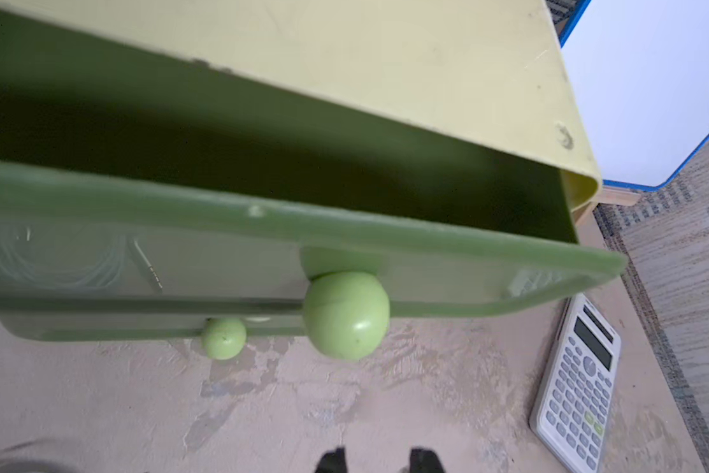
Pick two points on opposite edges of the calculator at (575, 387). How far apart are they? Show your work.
Real size ≈ 17.3 cm
Opposite edges: (562, 463), (591, 300)
Apparent size = √((591 - 562)² + (463 - 300)²) = 166 px
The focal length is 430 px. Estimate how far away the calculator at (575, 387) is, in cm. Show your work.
Depth = focal length × real size / apparent size = 430 × 17.3 / 166 = 44.8 cm
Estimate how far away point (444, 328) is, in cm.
37.3
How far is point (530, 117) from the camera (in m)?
0.13
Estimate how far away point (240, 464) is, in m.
0.26
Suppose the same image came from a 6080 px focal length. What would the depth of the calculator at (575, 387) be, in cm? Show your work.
Depth = focal length × real size / apparent size = 6080 × 17.3 / 166 = 633.6 cm
